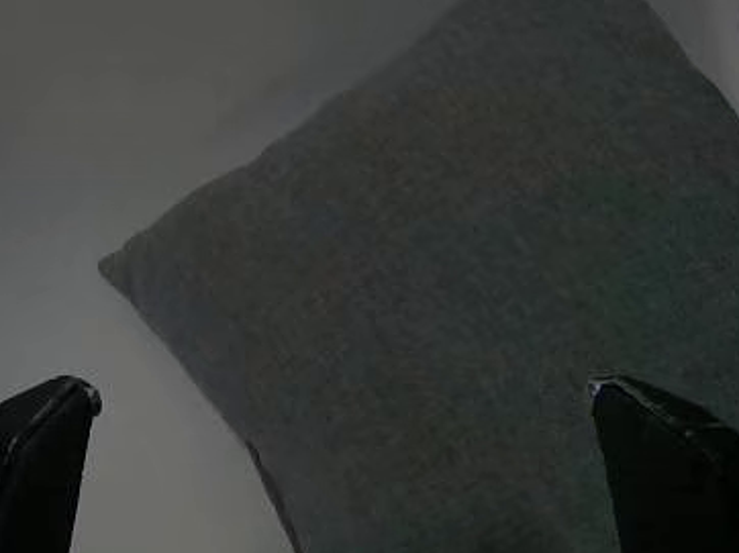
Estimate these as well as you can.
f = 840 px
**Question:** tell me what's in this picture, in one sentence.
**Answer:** a dim view from a gripper camera shows a dark grey cushion lying on a plain pale surface, with two black gripper fingers at the bottom corners.

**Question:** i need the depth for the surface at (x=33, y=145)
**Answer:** The depth is 38.5 centimeters.

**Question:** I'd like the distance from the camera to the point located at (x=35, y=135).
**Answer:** The point located at (x=35, y=135) sits about 38.3 centimeters away.

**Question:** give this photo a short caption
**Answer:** gripper over a cushion in dim light

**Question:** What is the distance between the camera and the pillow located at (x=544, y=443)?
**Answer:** Depth: 27.7 centimeters.

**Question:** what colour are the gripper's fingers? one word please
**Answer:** black

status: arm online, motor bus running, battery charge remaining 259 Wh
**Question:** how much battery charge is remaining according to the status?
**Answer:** the battery has 259 Wh remaining.

